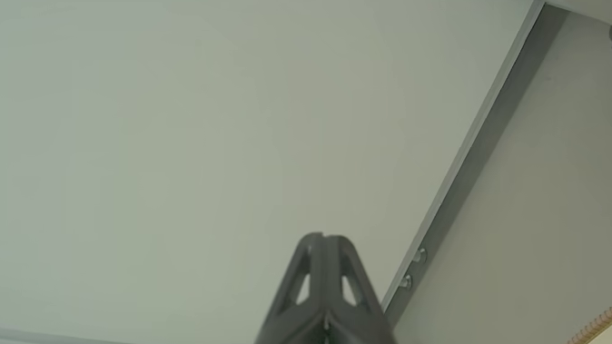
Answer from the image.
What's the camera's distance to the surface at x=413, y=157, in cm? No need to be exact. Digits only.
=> 85
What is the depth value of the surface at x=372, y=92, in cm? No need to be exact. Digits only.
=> 78
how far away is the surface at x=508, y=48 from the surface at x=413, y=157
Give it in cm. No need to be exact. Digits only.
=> 24
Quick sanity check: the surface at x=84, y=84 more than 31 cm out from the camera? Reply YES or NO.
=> YES
